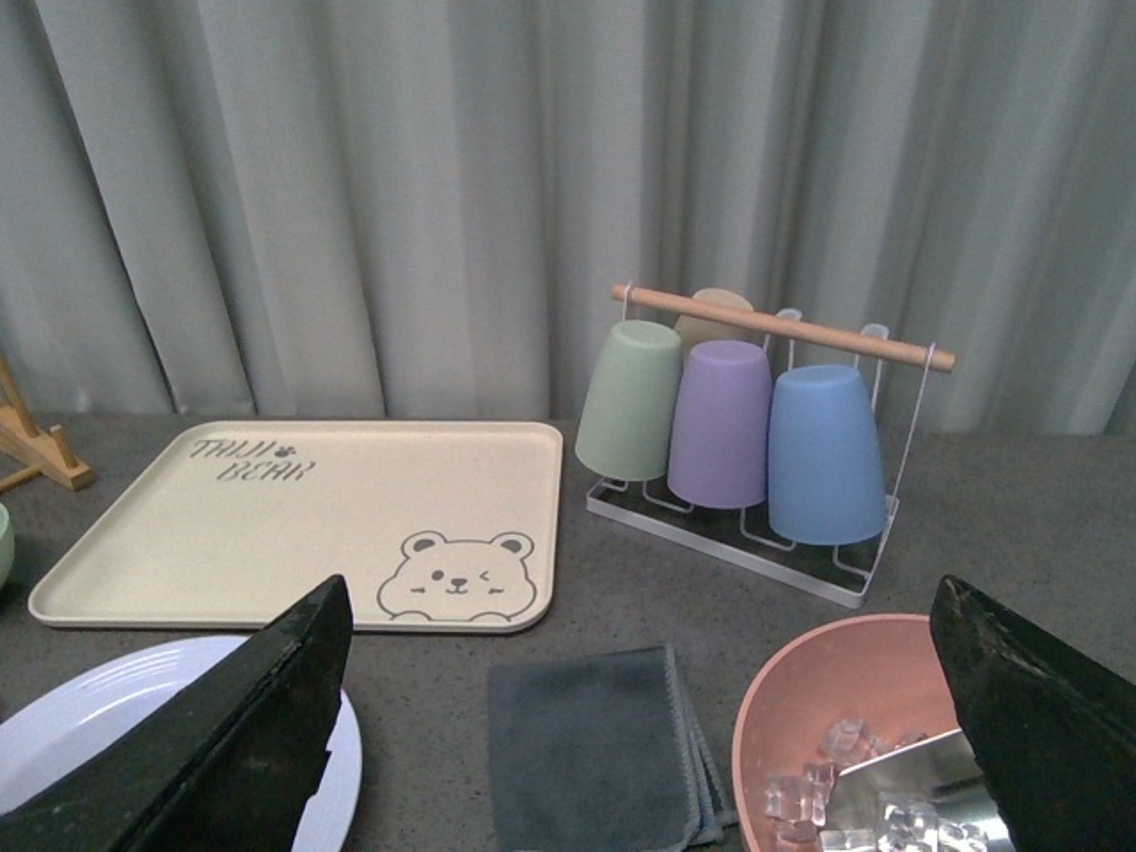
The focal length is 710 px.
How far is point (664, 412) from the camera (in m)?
0.53
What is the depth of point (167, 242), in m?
0.65
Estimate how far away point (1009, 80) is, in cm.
58.5
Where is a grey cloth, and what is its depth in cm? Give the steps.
Position in the image: (600, 764)
Endpoints: (490, 770), (705, 744)
Size in the image = sqrt((705 - 490)^2 + (770 - 744)^2) = 217 px
Physical size ≈ 12.2 cm
Depth = focal length * physical size / size in the image = 710 * 12.2 / 217 = 39.9 cm
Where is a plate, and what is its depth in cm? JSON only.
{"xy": [84, 714], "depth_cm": 40.7}
